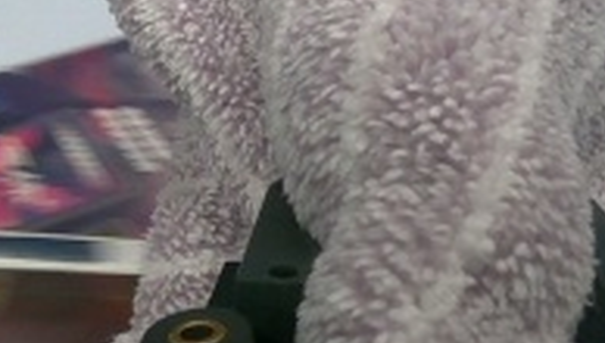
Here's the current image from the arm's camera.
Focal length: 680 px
which is deeper the cloth @ (456,241) or the surface at (600,151)
Answer:
the surface at (600,151)
At what distance from the camera does the surface at (38,60) appear? Round it.
Answer:
10 in
Work out how far the surface at (478,232) is from the camera's viewpoint. Round it.
Answer:
3 in
